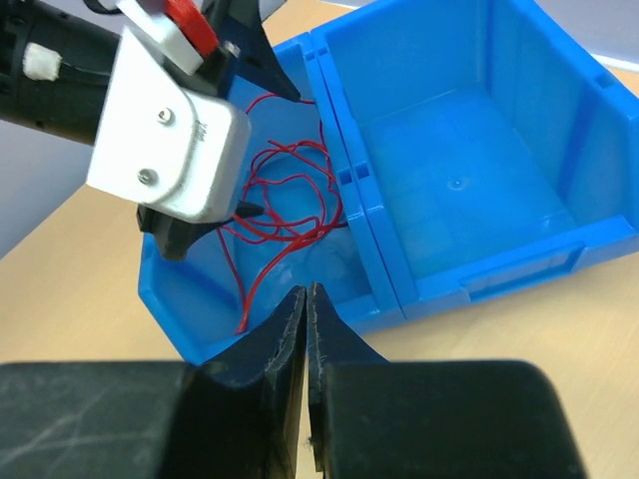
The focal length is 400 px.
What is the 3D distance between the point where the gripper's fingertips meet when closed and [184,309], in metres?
0.15

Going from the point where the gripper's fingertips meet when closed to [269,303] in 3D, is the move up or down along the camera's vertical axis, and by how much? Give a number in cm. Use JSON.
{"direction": "down", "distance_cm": 3.3}

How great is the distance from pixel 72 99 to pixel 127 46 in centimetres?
7.1

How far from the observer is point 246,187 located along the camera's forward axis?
1.340 ft

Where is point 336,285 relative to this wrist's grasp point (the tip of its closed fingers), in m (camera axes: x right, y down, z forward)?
(0.018, 0.016, 0.176)

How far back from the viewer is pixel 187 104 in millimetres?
125

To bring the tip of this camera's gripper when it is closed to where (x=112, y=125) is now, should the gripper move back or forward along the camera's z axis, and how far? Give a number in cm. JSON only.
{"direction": "back", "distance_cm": 2.1}

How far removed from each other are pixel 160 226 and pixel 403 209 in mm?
205

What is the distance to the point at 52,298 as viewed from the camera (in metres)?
0.44

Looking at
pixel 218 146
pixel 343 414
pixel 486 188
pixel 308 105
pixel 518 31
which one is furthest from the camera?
pixel 308 105

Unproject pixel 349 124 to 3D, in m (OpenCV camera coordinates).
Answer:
(0.019, -0.077, 0.258)

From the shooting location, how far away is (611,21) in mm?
333

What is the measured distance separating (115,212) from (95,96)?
0.34 metres

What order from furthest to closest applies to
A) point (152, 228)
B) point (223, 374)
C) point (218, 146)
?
point (152, 228)
point (218, 146)
point (223, 374)

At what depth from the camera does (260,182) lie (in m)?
0.41

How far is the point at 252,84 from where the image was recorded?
348mm

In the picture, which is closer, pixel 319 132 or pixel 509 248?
pixel 509 248

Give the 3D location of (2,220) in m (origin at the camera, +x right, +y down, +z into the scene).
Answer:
(-0.442, -0.031, 0.540)

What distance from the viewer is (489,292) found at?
10.02 inches

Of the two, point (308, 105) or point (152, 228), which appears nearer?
point (152, 228)

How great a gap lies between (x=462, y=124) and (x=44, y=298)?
1.592 ft

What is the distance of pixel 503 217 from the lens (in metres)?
0.30

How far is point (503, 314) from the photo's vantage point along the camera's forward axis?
274 mm

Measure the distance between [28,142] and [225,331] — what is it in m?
0.42

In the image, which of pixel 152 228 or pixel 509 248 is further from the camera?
pixel 509 248

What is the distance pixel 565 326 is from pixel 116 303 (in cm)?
39.9

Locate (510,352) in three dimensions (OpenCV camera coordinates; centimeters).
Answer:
(12.6, 7.3, 26.1)
